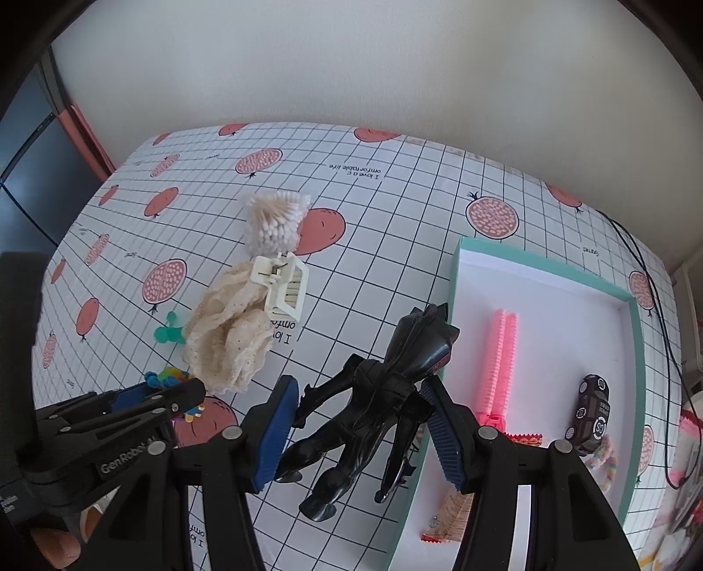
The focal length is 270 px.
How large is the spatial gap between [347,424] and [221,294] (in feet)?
0.467

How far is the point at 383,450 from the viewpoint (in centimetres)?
18.0

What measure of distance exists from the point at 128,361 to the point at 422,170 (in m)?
0.418

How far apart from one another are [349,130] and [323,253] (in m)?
0.240

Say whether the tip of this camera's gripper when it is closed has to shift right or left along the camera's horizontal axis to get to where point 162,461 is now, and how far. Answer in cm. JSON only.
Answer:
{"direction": "left", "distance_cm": 5.9}

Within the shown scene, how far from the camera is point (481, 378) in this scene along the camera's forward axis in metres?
0.178

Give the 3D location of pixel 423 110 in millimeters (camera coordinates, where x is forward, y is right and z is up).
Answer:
(334, 107, 316)

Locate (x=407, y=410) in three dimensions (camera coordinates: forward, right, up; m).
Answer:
(0.098, 0.020, -0.039)

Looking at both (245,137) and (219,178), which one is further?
(245,137)

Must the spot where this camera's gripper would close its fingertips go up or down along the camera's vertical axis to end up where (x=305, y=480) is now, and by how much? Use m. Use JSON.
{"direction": "down", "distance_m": 0.092}

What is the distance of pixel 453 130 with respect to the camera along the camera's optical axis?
1.125 ft

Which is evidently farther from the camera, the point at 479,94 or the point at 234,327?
the point at 479,94

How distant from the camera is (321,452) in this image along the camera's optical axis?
102mm

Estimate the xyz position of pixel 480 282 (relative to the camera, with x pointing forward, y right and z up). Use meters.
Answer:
(0.226, 0.112, 0.025)

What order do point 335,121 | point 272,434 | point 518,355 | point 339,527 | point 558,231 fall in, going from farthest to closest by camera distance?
point 335,121, point 558,231, point 518,355, point 339,527, point 272,434

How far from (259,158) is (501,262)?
35.2cm

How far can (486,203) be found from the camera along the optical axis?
27.3 centimetres

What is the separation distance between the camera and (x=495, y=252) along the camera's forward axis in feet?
0.711

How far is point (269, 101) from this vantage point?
405mm

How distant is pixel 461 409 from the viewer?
0.287ft

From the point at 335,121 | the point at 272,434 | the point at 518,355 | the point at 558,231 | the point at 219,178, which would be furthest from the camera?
the point at 335,121

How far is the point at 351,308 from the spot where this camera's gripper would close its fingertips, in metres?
0.107

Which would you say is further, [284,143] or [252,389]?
[284,143]

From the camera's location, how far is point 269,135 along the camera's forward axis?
0.369m

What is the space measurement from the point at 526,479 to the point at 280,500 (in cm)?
18.0

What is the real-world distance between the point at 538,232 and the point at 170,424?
365 mm

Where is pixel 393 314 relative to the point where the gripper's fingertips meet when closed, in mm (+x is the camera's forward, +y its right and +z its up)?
(95, 29, 33)
